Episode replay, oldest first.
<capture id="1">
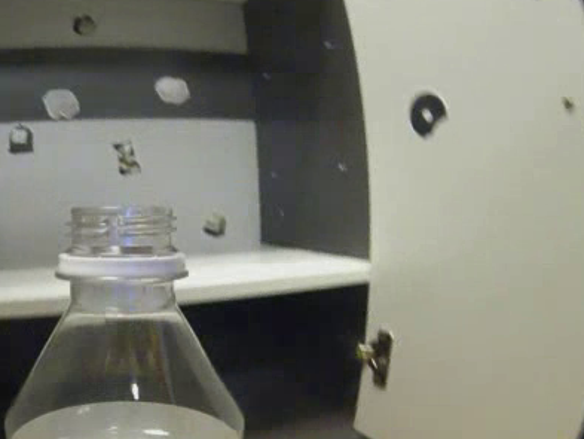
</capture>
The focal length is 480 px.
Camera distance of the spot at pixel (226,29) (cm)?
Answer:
Approx. 68.9 centimeters
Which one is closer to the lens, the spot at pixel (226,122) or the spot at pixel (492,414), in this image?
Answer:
The spot at pixel (492,414)
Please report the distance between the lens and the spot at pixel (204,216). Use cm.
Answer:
Approx. 66.7 centimeters
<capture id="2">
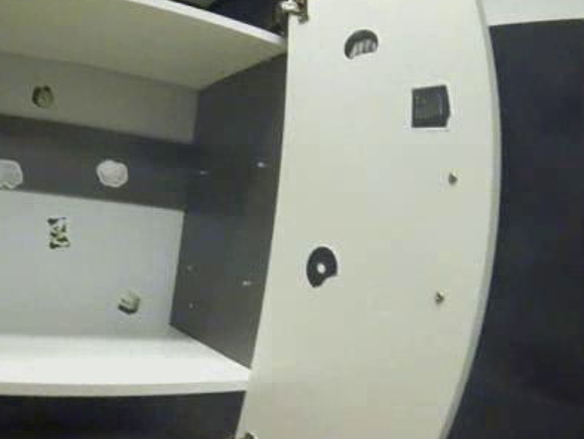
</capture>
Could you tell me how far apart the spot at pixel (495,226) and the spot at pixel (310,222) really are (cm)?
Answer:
Approx. 19.0 centimeters
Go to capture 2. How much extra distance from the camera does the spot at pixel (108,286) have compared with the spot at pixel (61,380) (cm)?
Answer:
Approx. 28.2 centimeters
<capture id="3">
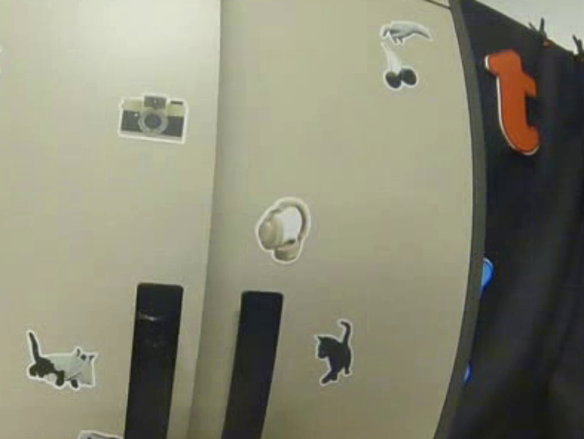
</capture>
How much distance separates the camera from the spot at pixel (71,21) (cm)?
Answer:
Approx. 30.0 centimeters
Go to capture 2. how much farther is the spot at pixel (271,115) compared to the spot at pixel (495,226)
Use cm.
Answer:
Approx. 23.9 centimeters
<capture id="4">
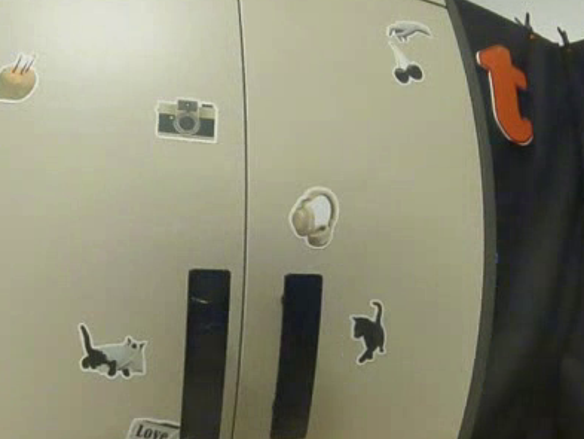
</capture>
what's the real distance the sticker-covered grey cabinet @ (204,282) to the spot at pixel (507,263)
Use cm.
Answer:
Approx. 87.5 centimeters
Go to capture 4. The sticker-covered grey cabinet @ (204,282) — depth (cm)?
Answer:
Approx. 30.9 centimeters
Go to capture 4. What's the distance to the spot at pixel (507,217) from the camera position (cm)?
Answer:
Approx. 100.2 centimeters
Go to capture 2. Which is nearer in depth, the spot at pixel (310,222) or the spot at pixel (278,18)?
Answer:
The spot at pixel (310,222)
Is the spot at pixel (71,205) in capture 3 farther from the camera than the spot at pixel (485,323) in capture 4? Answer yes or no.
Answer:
No
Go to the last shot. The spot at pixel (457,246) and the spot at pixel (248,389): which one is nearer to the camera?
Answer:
The spot at pixel (248,389)
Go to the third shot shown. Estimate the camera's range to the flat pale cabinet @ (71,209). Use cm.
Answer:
Approx. 28.9 centimeters
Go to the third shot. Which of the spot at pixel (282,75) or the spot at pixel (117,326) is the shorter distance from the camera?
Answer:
The spot at pixel (117,326)
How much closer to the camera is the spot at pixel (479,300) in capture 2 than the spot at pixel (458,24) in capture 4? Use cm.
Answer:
16.2 centimeters
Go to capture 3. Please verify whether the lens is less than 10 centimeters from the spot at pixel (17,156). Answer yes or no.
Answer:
No
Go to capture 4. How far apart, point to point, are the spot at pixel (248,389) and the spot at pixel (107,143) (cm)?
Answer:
Approx. 22.9 centimeters
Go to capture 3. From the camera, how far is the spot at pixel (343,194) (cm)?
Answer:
Approx. 36.9 centimeters
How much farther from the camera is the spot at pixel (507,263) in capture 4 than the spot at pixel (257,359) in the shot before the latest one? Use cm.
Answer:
67.2 centimeters
